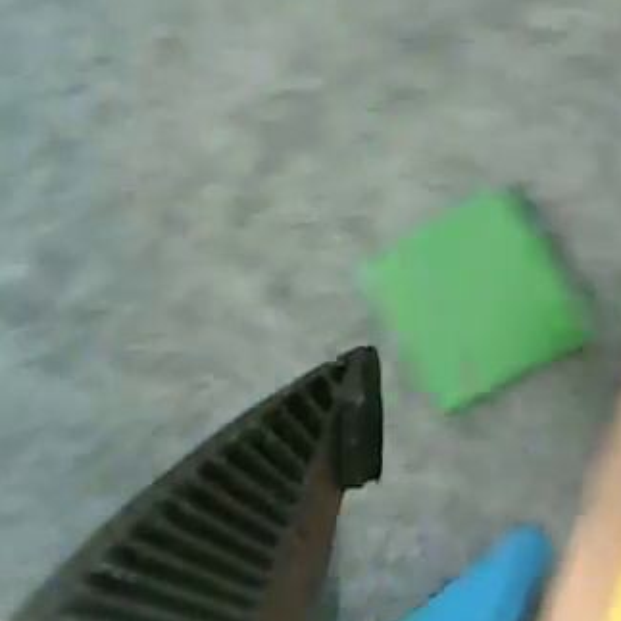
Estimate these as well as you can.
Query: The green square: how wide?
Result: ~0.039m
Query: Find the depth of the green square.
Result: ~0.191m
